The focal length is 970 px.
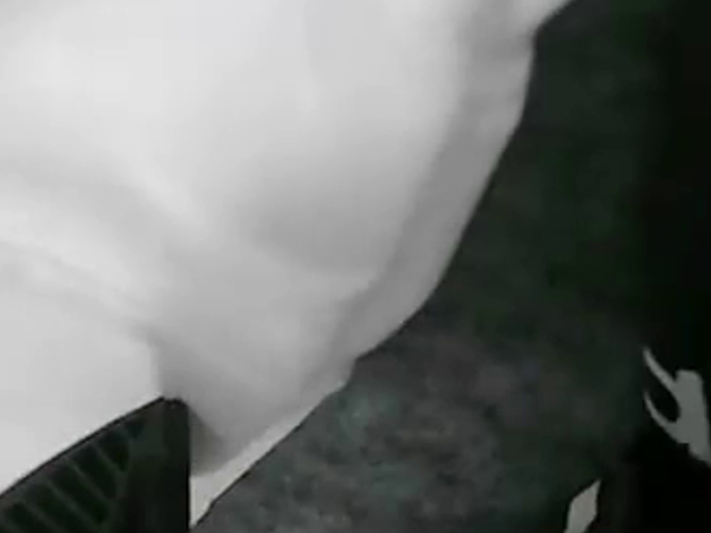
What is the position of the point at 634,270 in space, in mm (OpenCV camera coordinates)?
(31, 0, 114)

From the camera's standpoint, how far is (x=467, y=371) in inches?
4.84

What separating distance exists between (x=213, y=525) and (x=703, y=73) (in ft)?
0.29

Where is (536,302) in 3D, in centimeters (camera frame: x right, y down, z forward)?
(2.1, 0.4, 11.7)

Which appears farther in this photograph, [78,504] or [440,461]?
[440,461]

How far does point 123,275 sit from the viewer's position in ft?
0.39

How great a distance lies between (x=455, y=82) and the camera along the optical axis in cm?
10.3

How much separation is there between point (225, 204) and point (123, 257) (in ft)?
0.05

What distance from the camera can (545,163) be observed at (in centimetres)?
10.8

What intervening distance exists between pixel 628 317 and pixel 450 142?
3.1cm

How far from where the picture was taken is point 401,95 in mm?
103

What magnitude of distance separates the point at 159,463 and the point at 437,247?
0.133ft

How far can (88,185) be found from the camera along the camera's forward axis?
0.11 metres

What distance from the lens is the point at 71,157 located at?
4.27 inches

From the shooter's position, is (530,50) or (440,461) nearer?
(530,50)

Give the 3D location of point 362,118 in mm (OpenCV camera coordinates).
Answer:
(1, -16, 105)

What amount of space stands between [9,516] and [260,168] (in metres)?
0.05

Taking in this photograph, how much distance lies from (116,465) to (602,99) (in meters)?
0.07

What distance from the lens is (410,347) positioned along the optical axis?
12.1 centimetres

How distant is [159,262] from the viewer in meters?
0.12

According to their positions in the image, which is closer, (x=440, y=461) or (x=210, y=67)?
(x=210, y=67)
